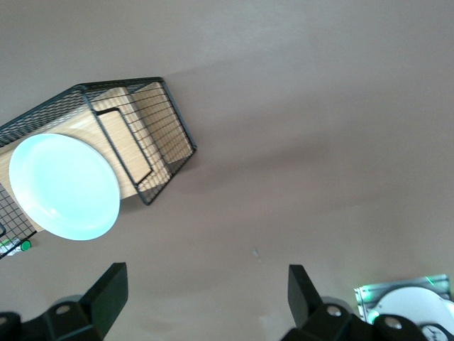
The width across the light blue plate located at <64, 186> works out to 0.187 m.
